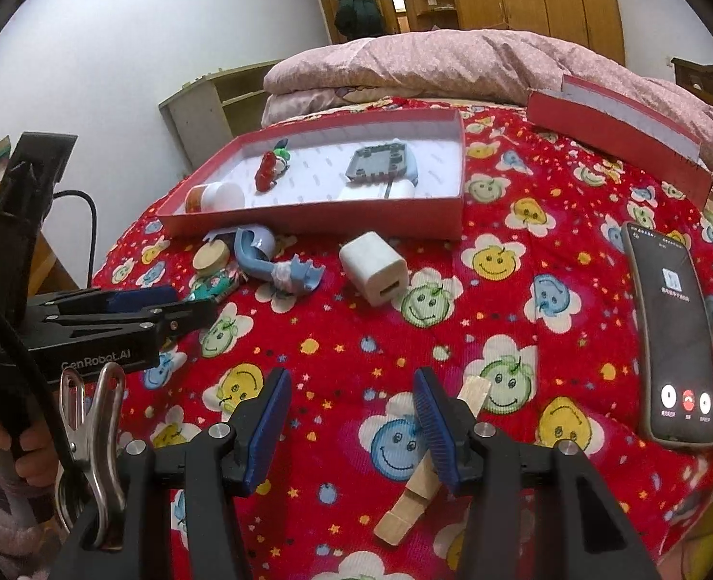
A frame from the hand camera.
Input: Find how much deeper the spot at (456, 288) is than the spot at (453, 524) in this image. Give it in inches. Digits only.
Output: 2.8
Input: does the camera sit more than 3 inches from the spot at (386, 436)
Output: Yes.
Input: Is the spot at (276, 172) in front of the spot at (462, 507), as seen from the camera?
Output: No.
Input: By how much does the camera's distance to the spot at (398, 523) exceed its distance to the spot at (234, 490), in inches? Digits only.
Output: 0.9
